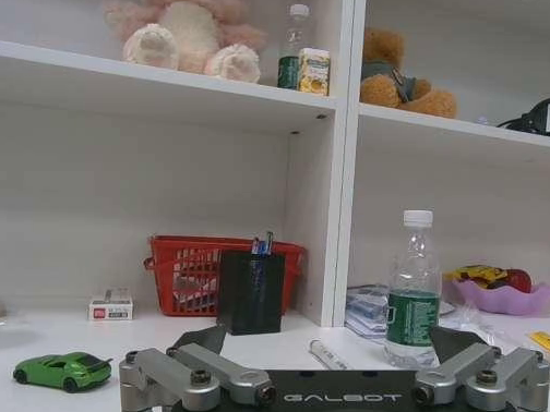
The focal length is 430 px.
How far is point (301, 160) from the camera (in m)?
0.781
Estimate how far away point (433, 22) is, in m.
0.962
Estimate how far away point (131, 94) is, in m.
0.617
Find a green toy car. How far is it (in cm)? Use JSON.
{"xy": [73, 373], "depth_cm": 35.4}
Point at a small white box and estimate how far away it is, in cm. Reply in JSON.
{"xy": [114, 305], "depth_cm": 60.2}
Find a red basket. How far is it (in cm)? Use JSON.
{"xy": [184, 262], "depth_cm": 63.3}
